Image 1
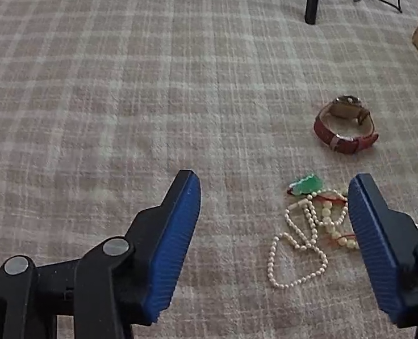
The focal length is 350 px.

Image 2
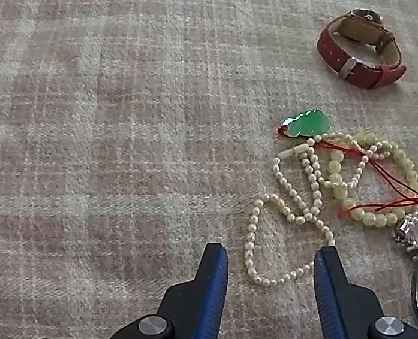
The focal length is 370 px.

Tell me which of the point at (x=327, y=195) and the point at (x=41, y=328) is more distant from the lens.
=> The point at (x=327, y=195)
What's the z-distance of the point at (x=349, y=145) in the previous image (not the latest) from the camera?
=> 0.306m
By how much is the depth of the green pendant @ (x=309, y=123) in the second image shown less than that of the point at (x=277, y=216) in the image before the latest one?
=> 0.077m
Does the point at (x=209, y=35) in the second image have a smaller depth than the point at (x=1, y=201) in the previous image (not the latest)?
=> Yes
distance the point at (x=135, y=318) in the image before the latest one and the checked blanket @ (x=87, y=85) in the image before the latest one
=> 0.303m
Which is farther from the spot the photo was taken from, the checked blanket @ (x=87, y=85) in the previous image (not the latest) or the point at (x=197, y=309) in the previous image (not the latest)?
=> The checked blanket @ (x=87, y=85) in the previous image (not the latest)
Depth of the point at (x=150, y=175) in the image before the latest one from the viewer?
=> 0.295m
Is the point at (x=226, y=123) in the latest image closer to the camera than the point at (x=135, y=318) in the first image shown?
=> No
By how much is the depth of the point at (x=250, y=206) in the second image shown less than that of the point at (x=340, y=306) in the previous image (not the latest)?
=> 0.064m
